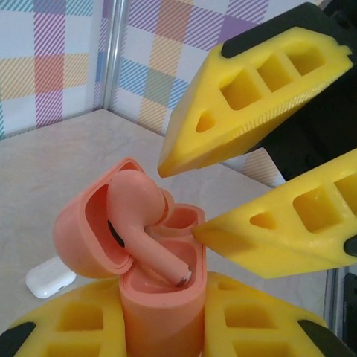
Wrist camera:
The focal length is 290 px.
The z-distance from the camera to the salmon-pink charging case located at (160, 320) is 6.1 cm.
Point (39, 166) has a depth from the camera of 58.3 cm.
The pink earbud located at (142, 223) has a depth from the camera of 7.2 cm.
